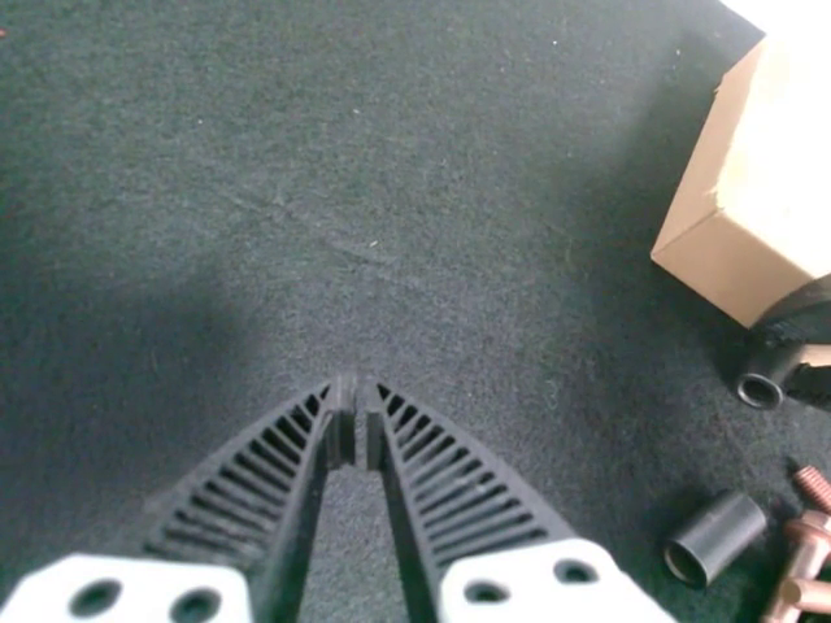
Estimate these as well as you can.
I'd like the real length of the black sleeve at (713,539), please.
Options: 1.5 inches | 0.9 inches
1.5 inches

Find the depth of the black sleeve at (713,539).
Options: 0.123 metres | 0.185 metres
0.185 metres

